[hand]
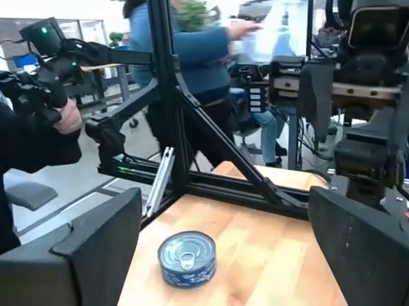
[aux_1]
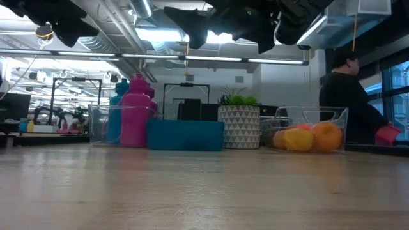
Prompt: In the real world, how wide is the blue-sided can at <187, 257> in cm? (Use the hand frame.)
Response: 8.0

